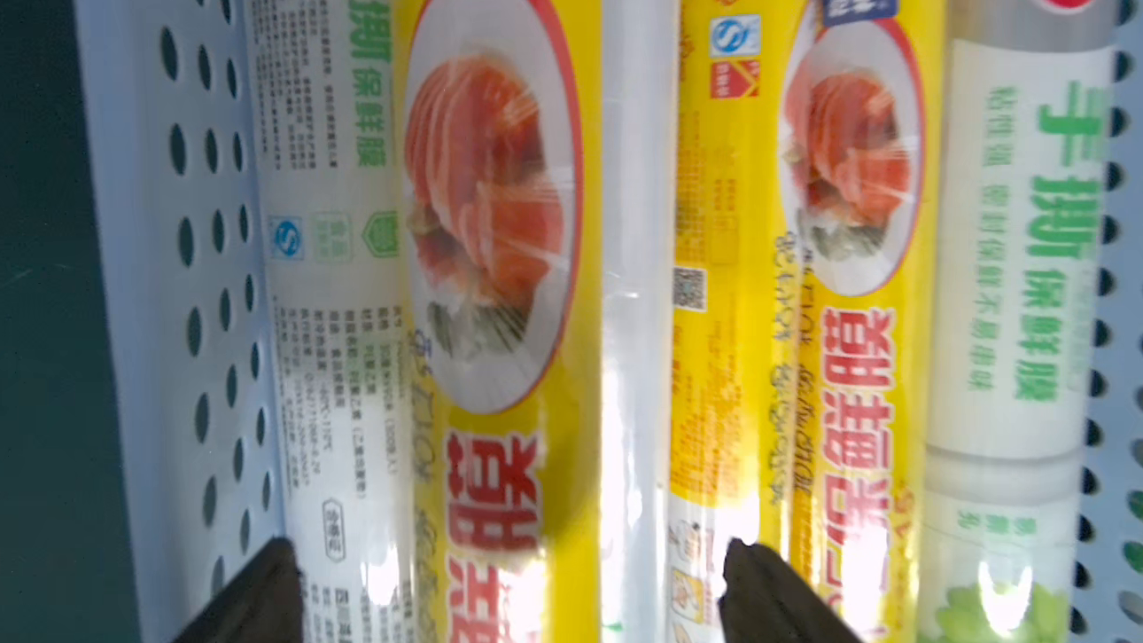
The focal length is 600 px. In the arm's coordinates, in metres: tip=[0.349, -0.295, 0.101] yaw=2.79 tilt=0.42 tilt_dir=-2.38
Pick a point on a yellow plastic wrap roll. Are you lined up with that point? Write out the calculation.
Yellow plastic wrap roll: pixel (488, 278)
Where the gripper would land: (508, 540)
Gap right in the picture ≈ -0.004 m
Gap up in the picture ≈ 0.045 m
Picture right, in the arm's axes = (cos(yaw), sin(yaw)) = (cos(2.79), sin(2.79)) = (-0.939, 0.344)
Picture up, in the arm's axes = (-sin(yaw), cos(yaw)) = (-0.344, -0.939)
Move = gap right * picture right + gap up * picture up = -0.004 * (-0.939, 0.344) + 0.045 * (-0.344, -0.939) = (-0.012, -0.044) m
Goal = tip + move = (0.349, -0.295) + (-0.012, -0.044) = (0.337, -0.339) m
Length of the move = sqrt((-0.012)^2 + (-0.044)^2) = 0.046 m
Lined up (within 0.02 m)? 0.046 >= 0.02, so no
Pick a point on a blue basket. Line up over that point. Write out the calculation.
Blue basket: pixel (167, 95)
Where the gripper would land: (508, 540)
Gap right in the picture ≈ -0.054 m
Gap up in the picture ≈ 0.073 m
Picture right, in the arm's axes = (cos(yaw), sin(yaw)) = (cos(2.79), sin(2.79)) = (-0.939, 0.344)
Picture up, in the arm's axes = (-sin(yaw), cos(yaw)) = (-0.344, -0.939)
Move = gap right * picture right + gap up * picture up = -0.054 * (-0.939, 0.344) + 0.073 * (-0.344, -0.939) = (0.026, -0.087) m
Goal = tip + move = (0.349, -0.295) + (0.026, -0.087) = (0.375, -0.382) m
Length of the move = sqrt(0.026^2 + (-0.087)^2) = 0.091 m
Lined up already (within 0.02 m)? 0.091 >= 0.02, so no
